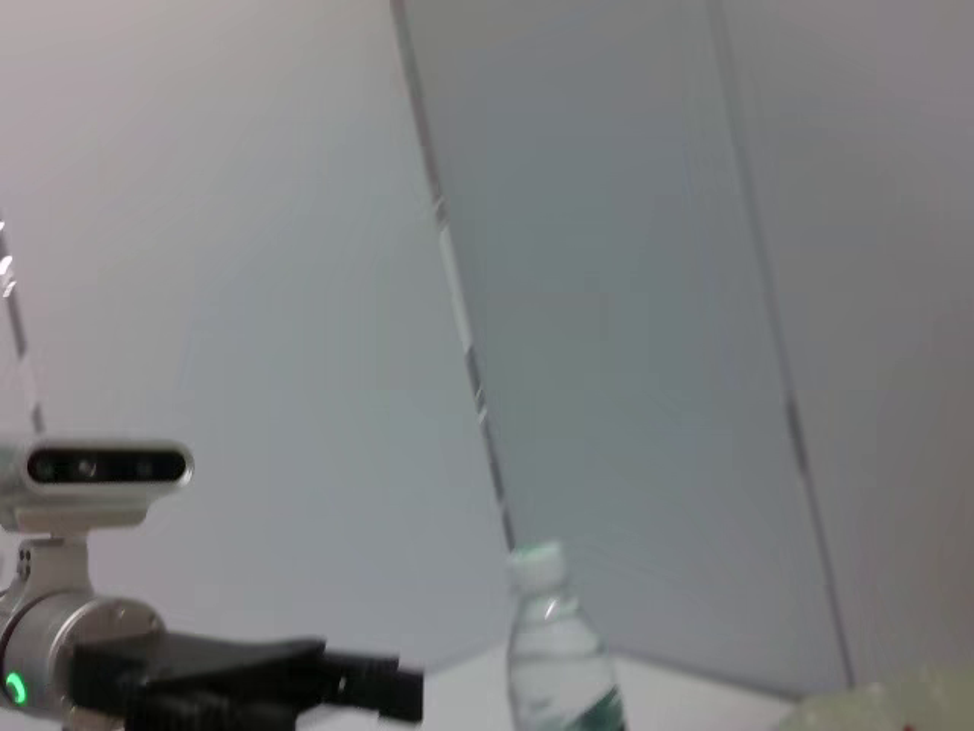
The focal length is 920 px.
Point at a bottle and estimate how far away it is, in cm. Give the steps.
Location: (563, 689)
Opposite edges: (508, 650), (595, 635)
Apparent size = √((595 - 508)² + (650 - 635)²) = 88 px
True size ≈ 4.8 cm
Distance from the camera = focal length · true size / apparent size = 920 · 4.8 / 88 = 50.2 cm
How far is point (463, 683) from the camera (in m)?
0.863
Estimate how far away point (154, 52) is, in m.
0.836
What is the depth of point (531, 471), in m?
0.904
